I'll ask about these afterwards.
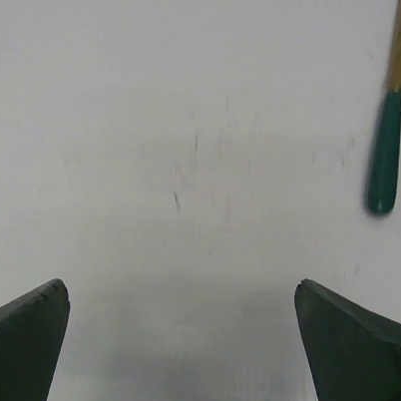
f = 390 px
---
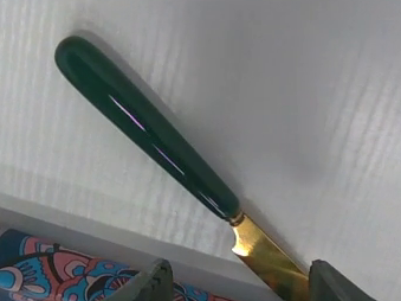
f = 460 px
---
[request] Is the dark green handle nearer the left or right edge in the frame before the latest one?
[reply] right
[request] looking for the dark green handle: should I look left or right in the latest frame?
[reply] left
